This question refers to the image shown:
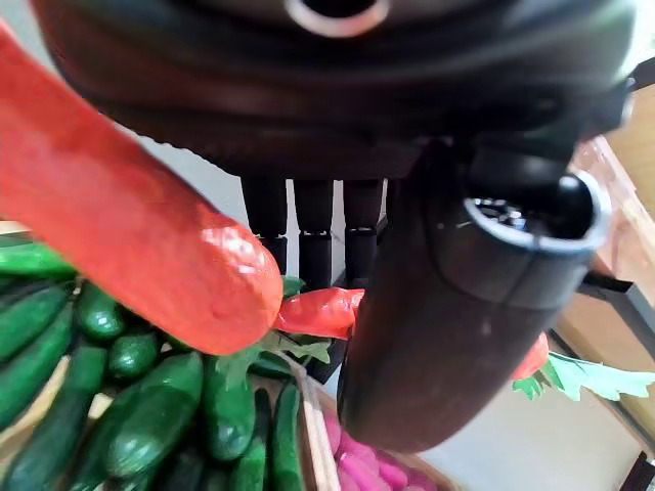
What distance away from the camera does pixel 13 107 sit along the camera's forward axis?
0.069 metres

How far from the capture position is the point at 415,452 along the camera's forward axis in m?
0.094

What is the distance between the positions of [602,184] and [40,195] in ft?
1.285

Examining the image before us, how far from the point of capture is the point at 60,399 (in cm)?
22.0

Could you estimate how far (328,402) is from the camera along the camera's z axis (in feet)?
1.591

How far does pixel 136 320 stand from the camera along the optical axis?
299 millimetres

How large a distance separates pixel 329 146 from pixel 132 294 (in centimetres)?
7.2

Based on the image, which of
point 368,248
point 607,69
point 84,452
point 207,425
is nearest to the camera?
point 607,69

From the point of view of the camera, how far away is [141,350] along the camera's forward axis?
281 millimetres

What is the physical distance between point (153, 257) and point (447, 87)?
85mm

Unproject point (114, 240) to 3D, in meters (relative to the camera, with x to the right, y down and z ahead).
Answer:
(-0.062, -0.005, 0.084)

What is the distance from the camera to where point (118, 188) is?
8.1 cm

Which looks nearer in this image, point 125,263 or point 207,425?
point 125,263

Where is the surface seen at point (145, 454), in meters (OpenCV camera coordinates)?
(-0.134, 0.133, 0.209)

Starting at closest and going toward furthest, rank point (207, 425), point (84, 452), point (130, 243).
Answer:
point (130, 243) → point (84, 452) → point (207, 425)

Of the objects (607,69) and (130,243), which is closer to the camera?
(607,69)

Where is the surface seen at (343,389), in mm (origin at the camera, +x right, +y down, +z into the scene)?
(0, 38, 90)

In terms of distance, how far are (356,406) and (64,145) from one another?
0.328ft

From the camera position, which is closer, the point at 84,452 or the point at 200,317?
the point at 200,317

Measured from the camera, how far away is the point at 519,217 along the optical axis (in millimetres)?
54

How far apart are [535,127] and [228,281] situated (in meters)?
0.085

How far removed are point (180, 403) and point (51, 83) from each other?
251 millimetres

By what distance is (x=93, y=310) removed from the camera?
10.72 inches
